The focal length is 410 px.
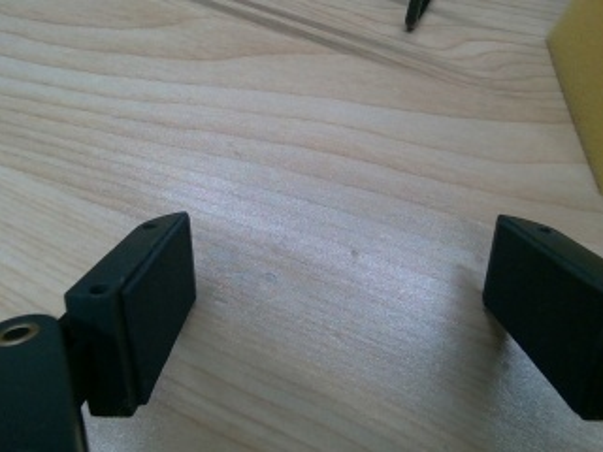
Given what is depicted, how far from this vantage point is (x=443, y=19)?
15.3cm

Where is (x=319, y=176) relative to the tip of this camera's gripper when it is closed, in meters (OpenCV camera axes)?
(-0.005, -0.023, 0.008)

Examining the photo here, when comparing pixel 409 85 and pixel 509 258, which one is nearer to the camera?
pixel 509 258

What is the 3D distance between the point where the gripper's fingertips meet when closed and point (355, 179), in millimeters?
24

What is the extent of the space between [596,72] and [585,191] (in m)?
0.036

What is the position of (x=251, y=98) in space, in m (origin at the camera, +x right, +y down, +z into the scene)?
(-0.016, -0.042, 0.134)

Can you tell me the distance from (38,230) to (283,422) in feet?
0.273

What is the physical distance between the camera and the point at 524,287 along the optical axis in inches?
3.06

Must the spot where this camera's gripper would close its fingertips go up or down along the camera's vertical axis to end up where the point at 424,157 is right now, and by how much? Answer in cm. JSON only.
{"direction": "up", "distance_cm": 2.9}

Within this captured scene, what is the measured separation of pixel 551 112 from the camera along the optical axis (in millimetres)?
131

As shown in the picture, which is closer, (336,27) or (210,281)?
(210,281)

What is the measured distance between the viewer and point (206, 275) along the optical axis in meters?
0.106

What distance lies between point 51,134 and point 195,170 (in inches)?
1.92

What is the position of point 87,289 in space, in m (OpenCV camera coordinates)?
(-0.032, 0.009, 0.061)

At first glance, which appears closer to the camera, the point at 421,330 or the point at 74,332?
the point at 74,332

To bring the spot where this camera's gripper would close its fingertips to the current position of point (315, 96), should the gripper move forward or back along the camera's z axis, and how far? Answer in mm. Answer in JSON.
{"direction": "forward", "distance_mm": 22}

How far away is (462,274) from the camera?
0.346 feet

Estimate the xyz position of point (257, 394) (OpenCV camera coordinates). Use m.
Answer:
(-0.010, 0.038, 0.093)

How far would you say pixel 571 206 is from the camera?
0.115m

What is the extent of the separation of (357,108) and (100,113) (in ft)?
0.271

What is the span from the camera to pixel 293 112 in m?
0.132

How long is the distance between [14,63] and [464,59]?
15.8 cm

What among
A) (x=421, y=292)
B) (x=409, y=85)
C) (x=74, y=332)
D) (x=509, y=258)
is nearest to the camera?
(x=74, y=332)

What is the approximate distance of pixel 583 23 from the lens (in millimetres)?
127

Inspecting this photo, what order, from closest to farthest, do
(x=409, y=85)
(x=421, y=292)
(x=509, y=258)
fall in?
1. (x=509, y=258)
2. (x=421, y=292)
3. (x=409, y=85)

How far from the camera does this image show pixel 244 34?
0.149 m
